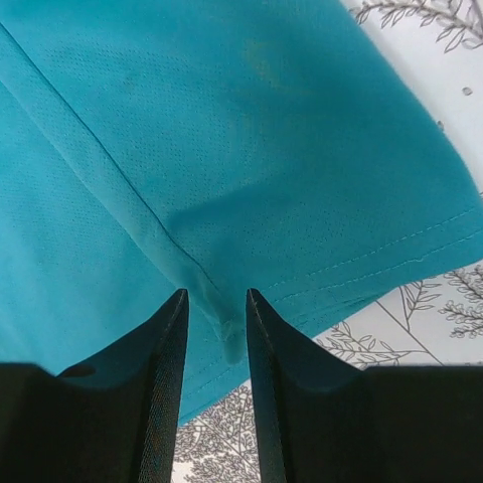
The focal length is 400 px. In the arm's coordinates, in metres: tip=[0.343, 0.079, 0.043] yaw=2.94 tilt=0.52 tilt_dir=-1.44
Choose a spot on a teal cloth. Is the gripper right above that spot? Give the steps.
Teal cloth: pixel (104, 155)
Spot straight below the gripper: (228, 267)
Error right in the image ≈ -0.053 m
Error up in the image ≈ 0.047 m
Image right, in the arm's axes = (cos(yaw), sin(yaw)) = (cos(2.94), sin(2.94)) = (-0.980, 0.200)
Image up, in the arm's axes = (-sin(yaw), cos(yaw)) = (-0.200, -0.980)
Move = error right × image right + error up × image up = -0.053 × (-0.980, 0.200) + 0.047 × (-0.200, -0.980) = (0.043, -0.057) m
New position = tip + move = (0.343, 0.079) + (0.043, -0.057) = (0.386, 0.022) m
Distance to move = √(0.043² + (-0.057)²) = 0.071 m
Lined up (within 0.02 m)? 0.071 ≥ 0.02, so no
